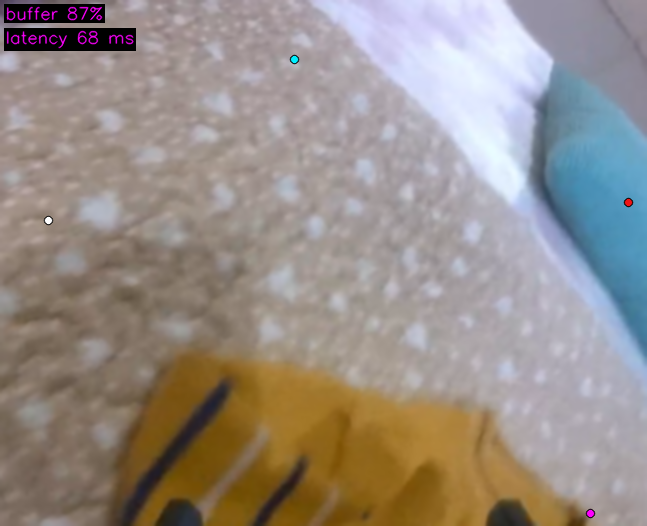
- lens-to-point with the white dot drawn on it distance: 0.172 meters
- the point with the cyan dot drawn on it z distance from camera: 0.308 meters
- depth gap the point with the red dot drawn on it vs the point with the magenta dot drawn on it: 0.192 meters
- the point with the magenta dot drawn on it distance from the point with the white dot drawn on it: 0.402 meters
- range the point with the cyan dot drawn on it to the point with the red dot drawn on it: 0.421 meters
